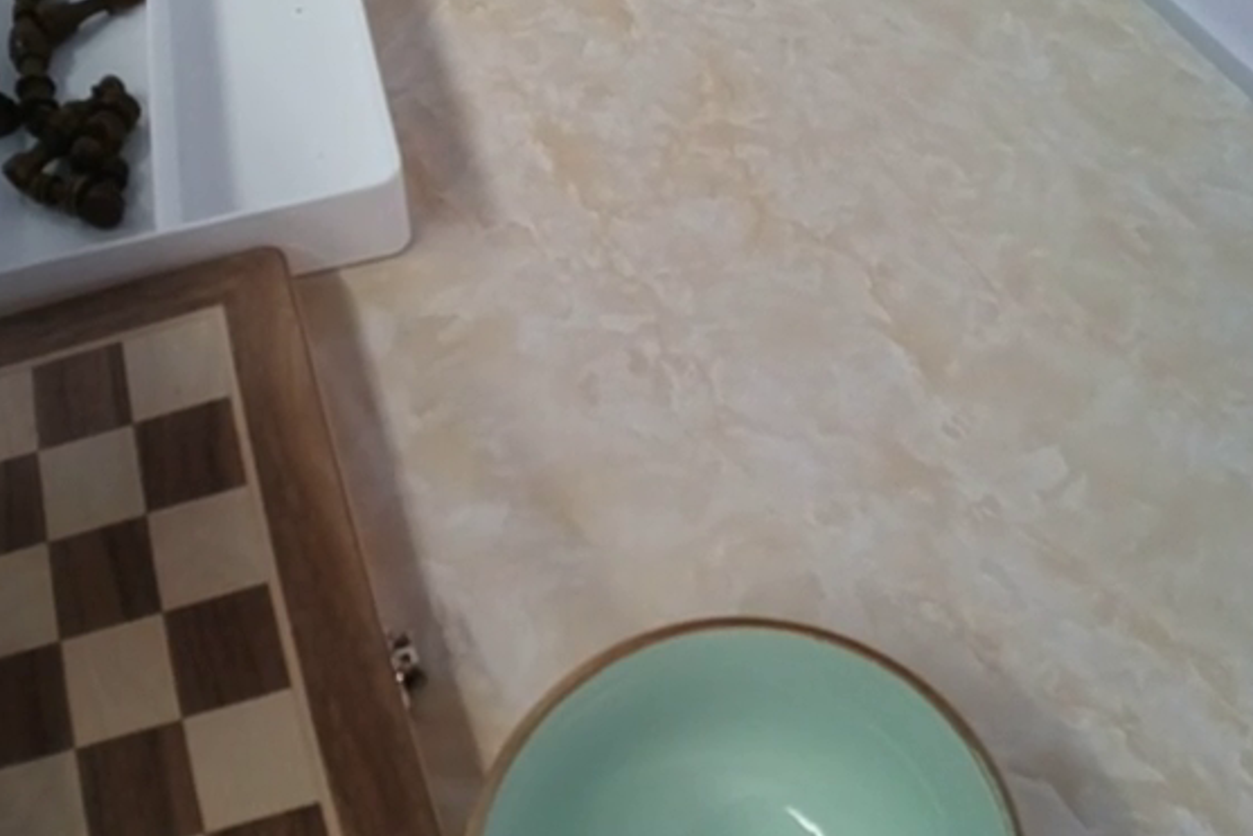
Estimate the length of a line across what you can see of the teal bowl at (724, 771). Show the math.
Physical size ≈ 10.9 cm
Edge pixels: (492, 774), (994, 774)
Size in the image = 994 − 492 = 502 px
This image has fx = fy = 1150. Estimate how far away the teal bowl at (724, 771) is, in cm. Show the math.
Distance from the camera = focal length × physical size ÷ size in the image = 1150 × 10.9 ÷ 502 = 25.0 cm
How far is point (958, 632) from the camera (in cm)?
31.8
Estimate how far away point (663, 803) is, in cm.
26.5
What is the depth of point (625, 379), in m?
0.363
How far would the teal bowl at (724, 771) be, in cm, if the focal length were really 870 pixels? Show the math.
Distance from the camera = focal length × physical size ÷ size in the image = 870 × 10.9 ÷ 502 = 18.9 cm
